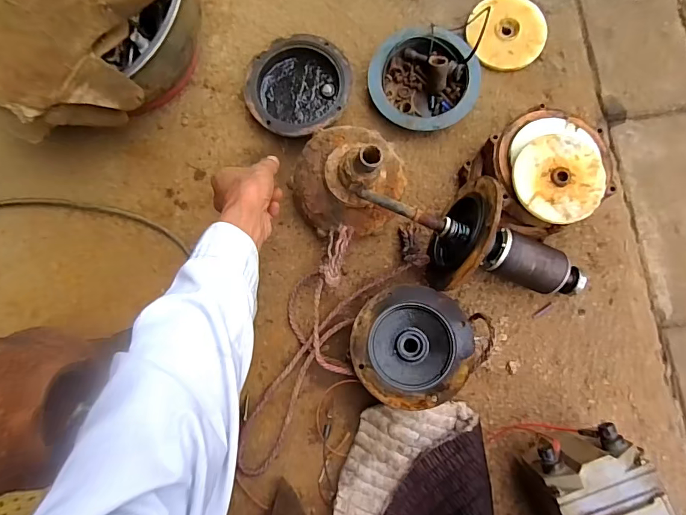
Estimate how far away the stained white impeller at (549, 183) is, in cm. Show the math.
Edges: (511, 179), (606, 179)
Actual size ≈ 11.4 cm
Apparent size = 606 − 511 = 95 px
Focal length ≈ 420 px
Depth = focal length × actual size / apparent size = 420 × 11.4 / 95 = 50.4 cm
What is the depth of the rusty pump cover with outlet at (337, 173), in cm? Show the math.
Edges: (290, 183), (407, 183)
Actual size ≈ 14.4 cm
Apparent size = 407 − 290 = 117 px
Depth = focal length × actual size / apparent size = 420 × 14.4 / 117 = 51.7 cm
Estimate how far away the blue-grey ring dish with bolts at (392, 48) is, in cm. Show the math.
Edges: (367, 78), (481, 78)
Actual size ≈ 16.2 cm
Apparent size = 481 − 367 = 114 px
Depth = focal length × actual size / apparent size = 420 × 16.2 / 114 = 59.7 cm
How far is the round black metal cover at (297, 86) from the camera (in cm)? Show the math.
Edges: (244, 86), (351, 86)
Actual size ≈ 15.4 cm
Apparent size = 351 − 244 = 107 px
Depth = focal length × actual size / apparent size = 420 × 15.4 / 107 = 60.4 cm
